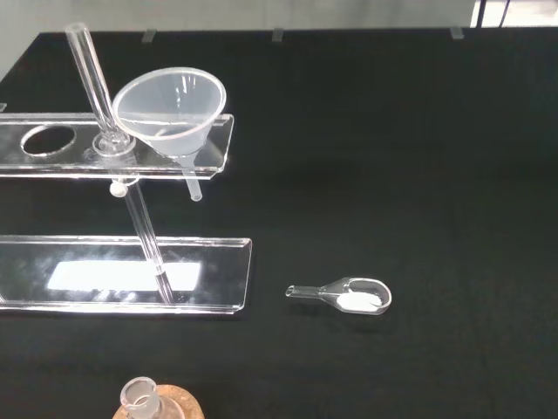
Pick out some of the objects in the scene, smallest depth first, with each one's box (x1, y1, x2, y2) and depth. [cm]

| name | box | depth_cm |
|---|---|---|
| glass flask | [120, 377, 185, 419] | 40.0 |
| clear plastic funnel | [112, 67, 226, 157] | 47.1 |
| clear glass scoop | [285, 278, 391, 315] | 54.4 |

